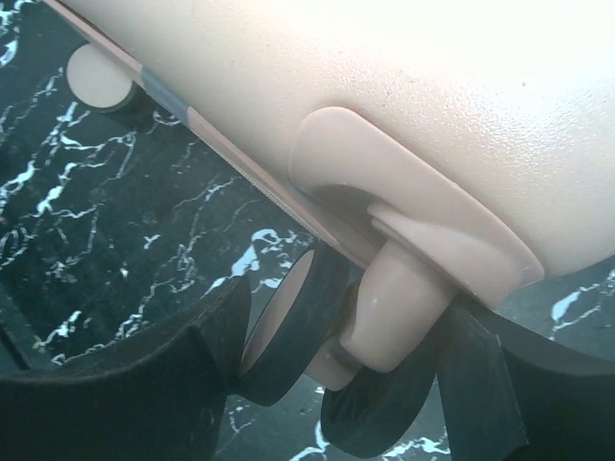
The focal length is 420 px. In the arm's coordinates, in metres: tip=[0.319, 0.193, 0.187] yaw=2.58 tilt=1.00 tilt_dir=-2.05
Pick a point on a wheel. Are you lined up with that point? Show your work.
Wheel: pixel (102, 85)
Where the gripper would land, going straight down: (339, 288)
Error right in the picture ~ -0.189 m
Error up in the picture ~ 0.147 m
Picture right, in the arm's axes = (cos(yaw), sin(yaw)) = (cos(2.58), sin(2.58)) = (-0.846, 0.533)
Picture up, in the arm's axes = (-sin(yaw), cos(yaw)) = (-0.533, -0.846)
Move = error right * picture right + error up * picture up = -0.189 * (-0.846, 0.533) + 0.147 * (-0.533, -0.846) = (0.082, -0.225) m
New position = tip + move = (0.319, 0.193) + (0.082, -0.225) = (0.401, -0.032) m
Distance to move = sqrt(0.082**2 + (-0.225)**2) = 0.239 m
Lined up (within 0.02 m)? 0.239 >= 0.02, so no
